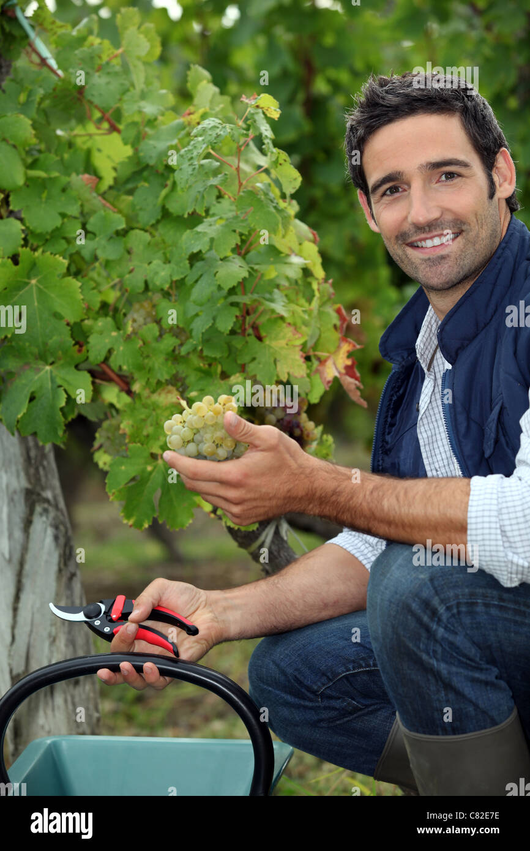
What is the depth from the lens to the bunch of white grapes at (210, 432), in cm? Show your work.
Edges: (167, 446), (247, 446)
Actual size parallel to the image plane ≈ 7.9 cm
Size in the image = 247 - 167 = 80 px
Focal length ≈ 2250 px
Depth = focal length * actual size / size in the image = 2250 * 7.9 / 80 = 222.2 cm
